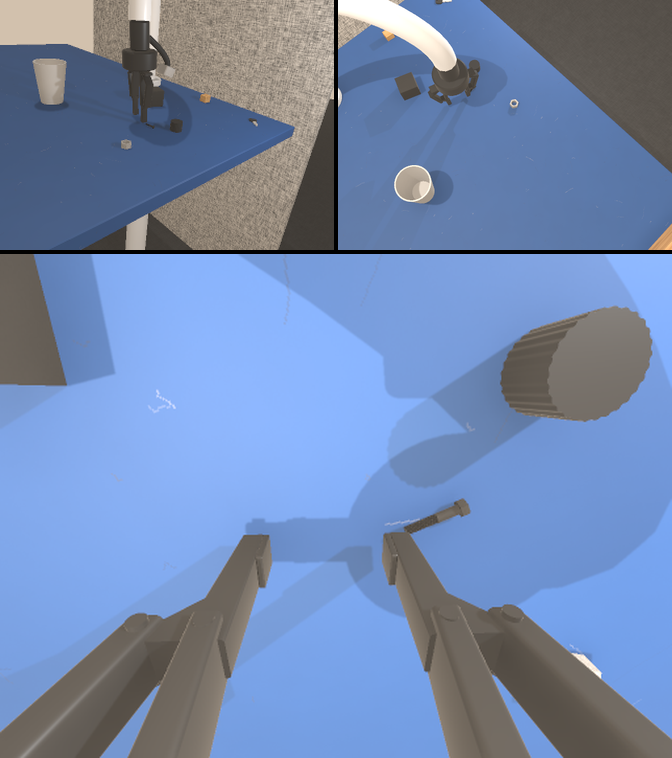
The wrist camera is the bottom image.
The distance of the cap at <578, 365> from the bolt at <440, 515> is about 5.9 centimeters.
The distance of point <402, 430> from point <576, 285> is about 6.7 centimeters.
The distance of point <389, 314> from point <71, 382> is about 10.2 centimeters.
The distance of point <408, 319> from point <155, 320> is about 7.7 centimeters.
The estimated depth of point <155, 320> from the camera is 9.0 centimeters.
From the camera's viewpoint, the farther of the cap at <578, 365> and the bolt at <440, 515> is the bolt.
